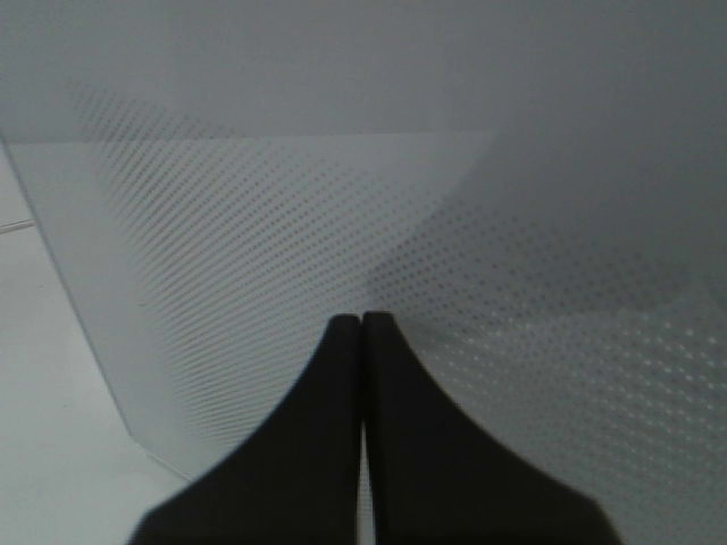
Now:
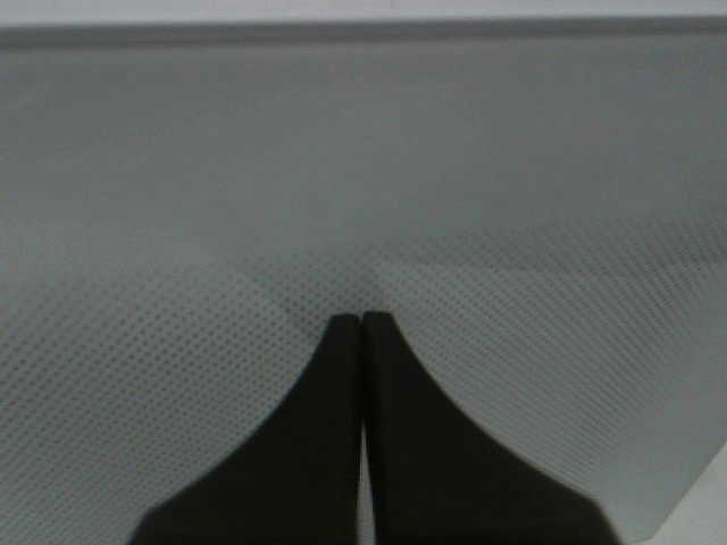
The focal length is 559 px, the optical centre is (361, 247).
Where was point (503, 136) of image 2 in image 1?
out of view
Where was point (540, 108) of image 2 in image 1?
out of view
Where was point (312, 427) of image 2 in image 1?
on the gripper
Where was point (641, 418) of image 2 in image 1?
out of view
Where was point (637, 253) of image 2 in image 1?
out of view
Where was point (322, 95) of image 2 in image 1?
out of view
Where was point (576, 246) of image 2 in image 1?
out of view
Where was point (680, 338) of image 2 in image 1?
out of view
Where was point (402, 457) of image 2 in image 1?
on the gripper
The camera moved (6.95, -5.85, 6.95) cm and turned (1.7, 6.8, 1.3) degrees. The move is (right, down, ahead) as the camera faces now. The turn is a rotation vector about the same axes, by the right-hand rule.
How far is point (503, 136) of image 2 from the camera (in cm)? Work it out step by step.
In image 1: out of view, so can't triangulate
Estimated depth ≈ 12.4 cm
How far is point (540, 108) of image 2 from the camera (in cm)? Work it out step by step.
In image 1: out of view, so can't triangulate
Estimated depth ≈ 12.4 cm
